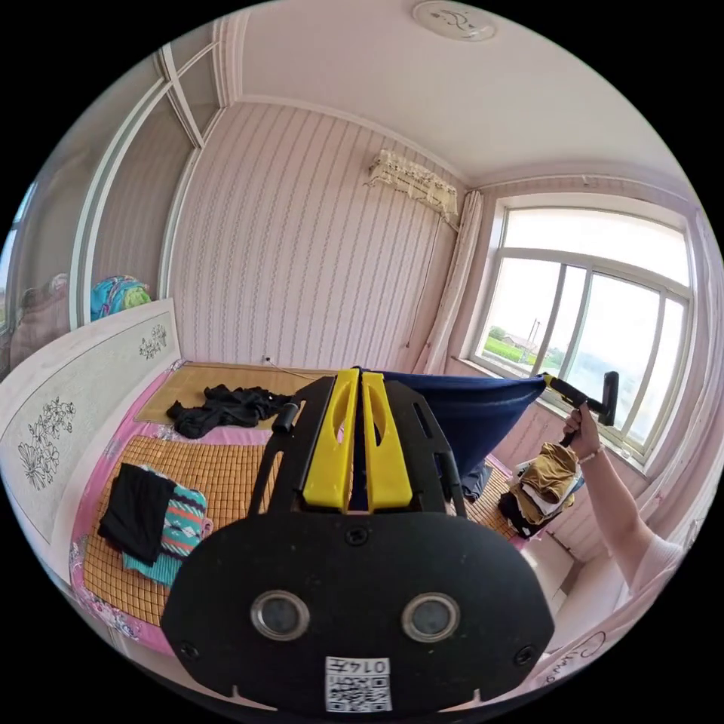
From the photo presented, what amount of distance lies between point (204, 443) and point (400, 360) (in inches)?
97.33

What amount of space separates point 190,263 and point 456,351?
315.9 cm

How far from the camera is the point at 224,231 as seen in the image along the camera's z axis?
1.421 meters

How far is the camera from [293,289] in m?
1.943

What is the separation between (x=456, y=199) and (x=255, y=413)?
10.971ft

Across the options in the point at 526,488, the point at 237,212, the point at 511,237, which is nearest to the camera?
the point at 526,488

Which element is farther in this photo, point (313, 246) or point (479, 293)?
point (479, 293)

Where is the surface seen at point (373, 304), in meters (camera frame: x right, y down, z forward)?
(0.112, -0.751, 2.393)

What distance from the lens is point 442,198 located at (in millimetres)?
2026

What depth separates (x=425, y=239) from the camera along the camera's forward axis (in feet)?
7.476

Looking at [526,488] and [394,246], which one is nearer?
[526,488]

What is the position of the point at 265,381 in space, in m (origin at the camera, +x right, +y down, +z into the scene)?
(-0.893, 0.114, 1.799)

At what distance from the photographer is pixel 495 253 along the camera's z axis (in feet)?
7.285

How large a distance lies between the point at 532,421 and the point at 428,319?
5.995 feet

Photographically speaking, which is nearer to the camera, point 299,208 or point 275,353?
point 299,208

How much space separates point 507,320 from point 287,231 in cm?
263.8

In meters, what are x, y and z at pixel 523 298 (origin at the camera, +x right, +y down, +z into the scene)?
(1.892, -0.840, 2.013)

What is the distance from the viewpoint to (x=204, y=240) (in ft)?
4.487

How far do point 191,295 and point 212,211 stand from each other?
2.615 feet

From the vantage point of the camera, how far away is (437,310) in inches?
110.08

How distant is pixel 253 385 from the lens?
1.678 meters

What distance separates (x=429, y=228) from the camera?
7.312 feet

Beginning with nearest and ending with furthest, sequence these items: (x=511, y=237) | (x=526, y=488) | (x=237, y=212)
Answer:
(x=526, y=488)
(x=237, y=212)
(x=511, y=237)
